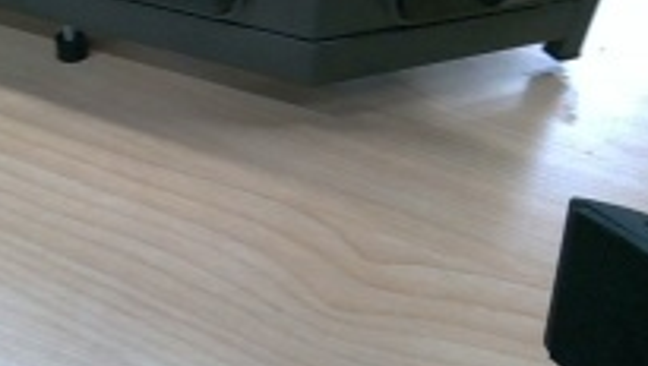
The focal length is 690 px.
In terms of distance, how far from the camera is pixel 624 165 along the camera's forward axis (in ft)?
0.975

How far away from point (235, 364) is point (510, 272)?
0.101 metres

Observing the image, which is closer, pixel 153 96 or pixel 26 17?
pixel 153 96

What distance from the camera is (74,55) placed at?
1.042ft

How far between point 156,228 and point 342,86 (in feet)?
0.395

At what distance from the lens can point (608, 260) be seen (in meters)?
0.094

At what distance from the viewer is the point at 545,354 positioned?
224mm

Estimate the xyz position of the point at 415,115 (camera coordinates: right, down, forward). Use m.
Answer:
(0.038, -0.030, 0.311)

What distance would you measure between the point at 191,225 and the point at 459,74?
0.157 meters

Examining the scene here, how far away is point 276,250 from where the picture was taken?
0.244 meters

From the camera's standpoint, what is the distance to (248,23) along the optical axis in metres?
0.275

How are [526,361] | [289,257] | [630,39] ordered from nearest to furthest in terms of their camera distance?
[526,361], [289,257], [630,39]

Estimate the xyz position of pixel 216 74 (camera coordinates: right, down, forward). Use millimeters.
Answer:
(-52, -52, 322)

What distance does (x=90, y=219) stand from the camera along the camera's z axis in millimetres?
245

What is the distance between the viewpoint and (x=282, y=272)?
237 mm

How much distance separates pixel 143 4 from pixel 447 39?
5.05 inches

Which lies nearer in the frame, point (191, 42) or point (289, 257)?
point (289, 257)

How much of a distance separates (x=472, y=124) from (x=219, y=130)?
4.26 inches

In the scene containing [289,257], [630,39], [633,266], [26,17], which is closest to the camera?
[633,266]

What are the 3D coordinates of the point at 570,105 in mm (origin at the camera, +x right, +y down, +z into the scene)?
(106, -34, 326)

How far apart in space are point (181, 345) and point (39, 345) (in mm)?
45

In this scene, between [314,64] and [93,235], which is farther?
[314,64]

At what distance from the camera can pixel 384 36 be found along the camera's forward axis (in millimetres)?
282
